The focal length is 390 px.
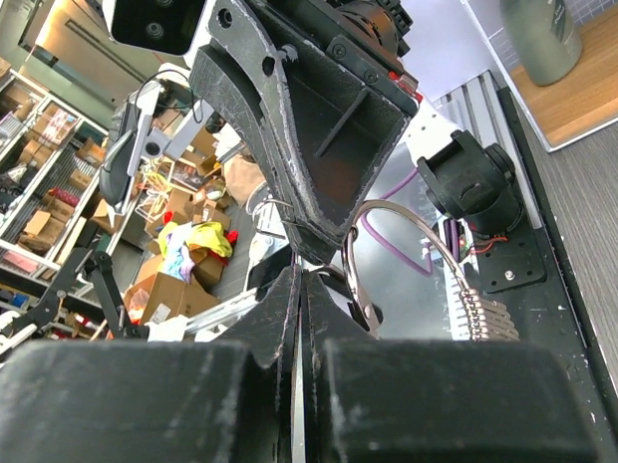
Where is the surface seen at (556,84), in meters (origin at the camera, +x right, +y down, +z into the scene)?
(0.336, -0.200, 0.525)

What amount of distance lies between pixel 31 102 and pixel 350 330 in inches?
166.16

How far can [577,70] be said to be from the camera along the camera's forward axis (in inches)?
20.18

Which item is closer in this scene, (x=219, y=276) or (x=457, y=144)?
(x=457, y=144)

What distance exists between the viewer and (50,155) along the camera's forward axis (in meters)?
3.318

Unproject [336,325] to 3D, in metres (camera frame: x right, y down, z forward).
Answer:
(0.006, 0.022, 0.090)

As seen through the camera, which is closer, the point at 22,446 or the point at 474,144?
the point at 22,446

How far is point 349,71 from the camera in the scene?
17.0 cm

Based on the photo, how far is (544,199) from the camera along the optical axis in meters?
0.479

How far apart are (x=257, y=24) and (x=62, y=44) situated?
507.2cm

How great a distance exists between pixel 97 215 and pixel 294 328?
3.723m

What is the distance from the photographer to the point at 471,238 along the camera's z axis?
0.507 meters

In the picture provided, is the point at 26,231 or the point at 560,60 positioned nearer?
the point at 560,60

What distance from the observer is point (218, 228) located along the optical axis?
2.716m

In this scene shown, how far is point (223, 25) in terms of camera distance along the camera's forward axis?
167 mm

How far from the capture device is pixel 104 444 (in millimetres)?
29

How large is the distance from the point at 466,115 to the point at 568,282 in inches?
13.29

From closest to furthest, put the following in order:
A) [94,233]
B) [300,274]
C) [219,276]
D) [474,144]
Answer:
[300,274], [474,144], [219,276], [94,233]

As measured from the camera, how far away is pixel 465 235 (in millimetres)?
524

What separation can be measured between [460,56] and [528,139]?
21.1 centimetres

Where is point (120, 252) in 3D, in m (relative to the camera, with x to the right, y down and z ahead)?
(-1.733, 0.193, 3.558)

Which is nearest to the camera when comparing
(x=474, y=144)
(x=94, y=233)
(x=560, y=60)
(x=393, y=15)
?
(x=393, y=15)

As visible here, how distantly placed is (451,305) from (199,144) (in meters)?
3.481
